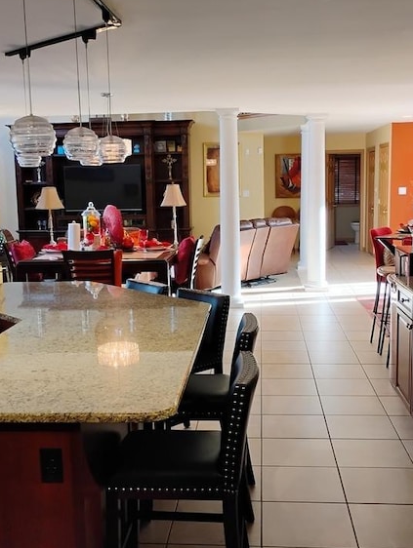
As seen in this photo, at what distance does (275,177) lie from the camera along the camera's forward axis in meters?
12.7

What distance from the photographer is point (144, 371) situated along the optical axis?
6.97 ft

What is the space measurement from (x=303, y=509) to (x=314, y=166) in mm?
6523

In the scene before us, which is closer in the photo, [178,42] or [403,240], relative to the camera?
[178,42]

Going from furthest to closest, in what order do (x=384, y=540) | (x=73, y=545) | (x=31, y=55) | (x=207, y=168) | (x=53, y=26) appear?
(x=207, y=168) → (x=31, y=55) → (x=53, y=26) → (x=384, y=540) → (x=73, y=545)

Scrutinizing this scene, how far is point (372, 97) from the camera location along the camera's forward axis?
6.94 meters

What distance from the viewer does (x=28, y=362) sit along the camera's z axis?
7.53 ft

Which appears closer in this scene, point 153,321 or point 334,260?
point 153,321

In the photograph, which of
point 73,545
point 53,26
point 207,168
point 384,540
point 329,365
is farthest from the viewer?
point 207,168

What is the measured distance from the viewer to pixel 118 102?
7.07 meters

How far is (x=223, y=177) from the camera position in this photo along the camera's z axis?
794 centimetres

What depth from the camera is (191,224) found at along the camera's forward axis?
1084cm

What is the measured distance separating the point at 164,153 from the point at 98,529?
9.04 m

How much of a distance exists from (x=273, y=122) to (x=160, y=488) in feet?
29.9

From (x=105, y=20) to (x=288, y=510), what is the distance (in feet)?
8.38

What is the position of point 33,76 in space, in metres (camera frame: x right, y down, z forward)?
(-1.39, -1.60, 5.12)

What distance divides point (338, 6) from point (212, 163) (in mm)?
7685

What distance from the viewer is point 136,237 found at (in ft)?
22.2

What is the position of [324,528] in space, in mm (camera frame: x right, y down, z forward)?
(516, 1111, 2763)

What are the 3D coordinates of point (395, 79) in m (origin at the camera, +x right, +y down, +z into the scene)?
(1.65, -1.70, 5.55)

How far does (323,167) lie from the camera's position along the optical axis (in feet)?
29.1

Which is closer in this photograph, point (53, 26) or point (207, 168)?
point (53, 26)

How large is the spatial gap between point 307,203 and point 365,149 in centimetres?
411
